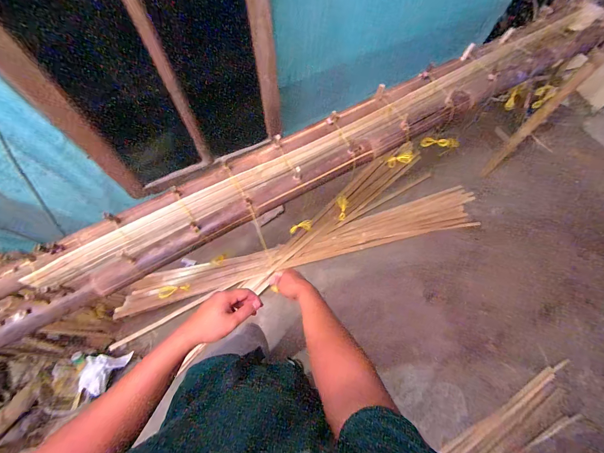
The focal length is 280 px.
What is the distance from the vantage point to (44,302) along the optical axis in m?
0.64

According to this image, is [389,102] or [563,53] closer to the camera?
[389,102]

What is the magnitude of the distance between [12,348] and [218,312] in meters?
1.36

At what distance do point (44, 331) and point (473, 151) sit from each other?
2.42 metres

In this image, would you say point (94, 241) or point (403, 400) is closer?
point (94, 241)

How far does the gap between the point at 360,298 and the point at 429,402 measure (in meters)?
0.61

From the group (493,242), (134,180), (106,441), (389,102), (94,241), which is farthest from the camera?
(493,242)

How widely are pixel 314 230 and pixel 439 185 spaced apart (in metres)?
0.88

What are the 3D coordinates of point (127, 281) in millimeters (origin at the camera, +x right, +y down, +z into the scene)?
(-430, 135, 689)

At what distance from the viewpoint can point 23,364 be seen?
123.2cm

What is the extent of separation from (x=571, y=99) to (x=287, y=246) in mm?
2088

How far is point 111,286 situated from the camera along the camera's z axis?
0.67m

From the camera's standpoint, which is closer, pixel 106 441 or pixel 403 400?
pixel 106 441

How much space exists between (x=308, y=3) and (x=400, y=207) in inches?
47.23

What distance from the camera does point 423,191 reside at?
70.18 inches

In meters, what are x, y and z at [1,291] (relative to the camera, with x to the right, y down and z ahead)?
(-0.723, 0.156, 0.672)

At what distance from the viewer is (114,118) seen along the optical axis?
0.86m

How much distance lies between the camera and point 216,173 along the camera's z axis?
79.2 centimetres

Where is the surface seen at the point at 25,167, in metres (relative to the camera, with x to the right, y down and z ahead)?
(-0.842, -0.179, 0.852)

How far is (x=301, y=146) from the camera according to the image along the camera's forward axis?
810 mm

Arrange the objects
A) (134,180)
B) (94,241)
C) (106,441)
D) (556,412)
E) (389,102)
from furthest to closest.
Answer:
(556,412) → (134,180) → (389,102) → (94,241) → (106,441)

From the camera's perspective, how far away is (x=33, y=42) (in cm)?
61.7

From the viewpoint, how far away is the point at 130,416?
1.303 feet
